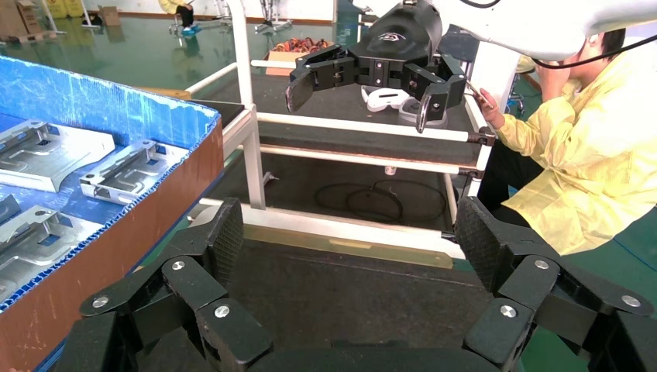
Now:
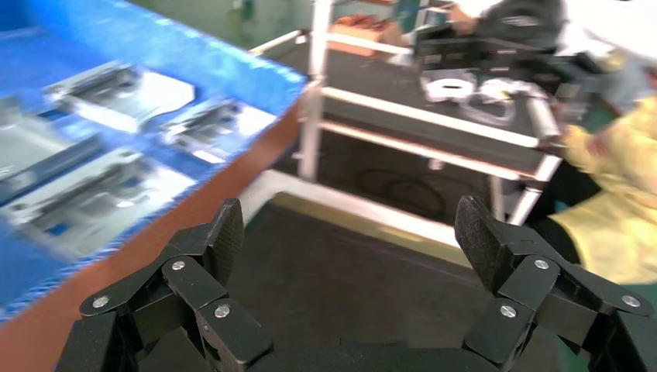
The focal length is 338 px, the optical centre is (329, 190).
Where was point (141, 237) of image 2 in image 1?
[35, 292]
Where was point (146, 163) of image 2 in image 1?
[64, 217]
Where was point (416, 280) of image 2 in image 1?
[369, 285]
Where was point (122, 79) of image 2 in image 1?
[37, 139]
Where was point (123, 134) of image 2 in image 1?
[39, 194]
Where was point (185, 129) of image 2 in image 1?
[104, 178]
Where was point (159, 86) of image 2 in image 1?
[78, 140]
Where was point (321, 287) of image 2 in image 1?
[276, 309]
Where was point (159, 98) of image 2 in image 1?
[79, 151]
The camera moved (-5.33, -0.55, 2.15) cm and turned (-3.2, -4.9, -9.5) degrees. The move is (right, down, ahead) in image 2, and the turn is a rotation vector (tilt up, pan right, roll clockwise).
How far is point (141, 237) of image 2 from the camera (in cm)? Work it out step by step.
Match in image 1: (35, 292)
Lens distortion: small
With the camera's turn undone = (35, 292) rotated by (3.2, 4.9, 9.5) degrees = (75, 222)
Disparity in x = 75 - 141 = -66 px
Pixels from centre = 75 - 329 = -254 px
Depth = (focal length · move right - pixels from centre · move ahead) / disparity = (338 · (-5.33) - (-254) · 2.15) / (-66) = (-1801.54 - (-546.1)) / (-66) = -1255.44 / (-66) = 19.0 cm
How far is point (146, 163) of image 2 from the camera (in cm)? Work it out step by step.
Match in image 1: (64, 217)
Lens distortion: small
With the camera's turn undone = (64, 217) rotated by (3.2, 4.9, 9.5) degrees = (108, 158)
Disparity in x = 108 - 146 = -38 px
Pixels from centre = 108 - 329 = -221 px
Depth = (focal length · move right - pixels from centre · move ahead) / disparity = (338 · (-5.33) - (-221) · 2.15) / (-38) = (-1801.54 - (-475.15)) / (-38) = -1326.39 / (-38) = 34.9 cm
